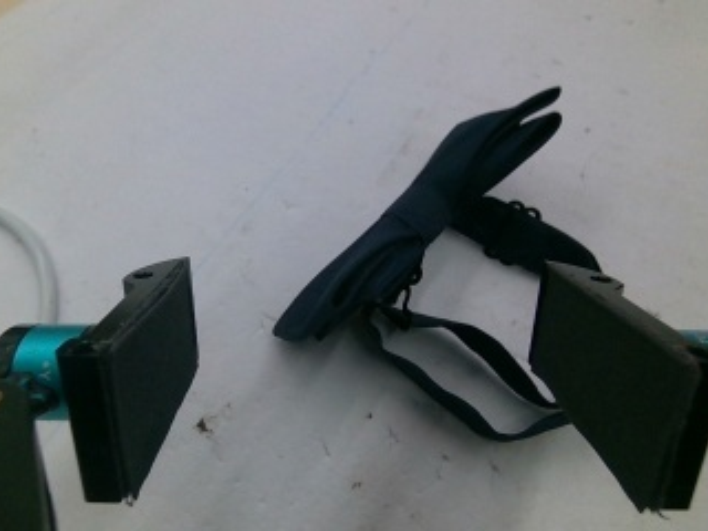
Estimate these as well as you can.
depth reading for the dark strap at [434, 222] ... 160mm
lens-to-table at [290, 91] distance ... 227mm
est. distance the table at [290, 91] to the dark strap at [434, 222] ... 111mm
